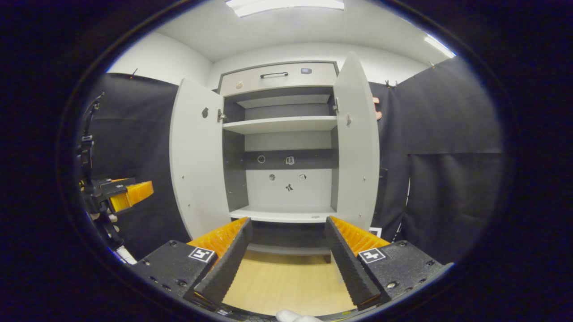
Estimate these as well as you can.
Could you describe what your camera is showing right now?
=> Between my two black and orange gripper fingers, I see a pale cabinet with its two doors open and its shelves mostly empty, with dark curtains hanging on either side.
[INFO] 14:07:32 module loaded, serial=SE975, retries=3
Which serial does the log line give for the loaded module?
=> The log line gives the serial as SE975.
Distance from the point at (312, 83) to the grey shoe cabinet located at (280, 125)?
=> Just about 24.8 cm.
Tell me the distance between the point at (343, 243) and the closed drawer located at (277, 76).
=> That's roughly 64.4 cm.
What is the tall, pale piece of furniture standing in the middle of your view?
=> A cabinet with shelves
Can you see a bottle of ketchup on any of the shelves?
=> No, there isn't one.
Give me the range from the camera to the closed drawer located at (277, 76).
=> About 49.7 cm.
Which object lies further away from the lens, the grey shoe cabinet located at (280, 125) or the point at (199, 75)?
=> The point at (199, 75) is the more distant one.
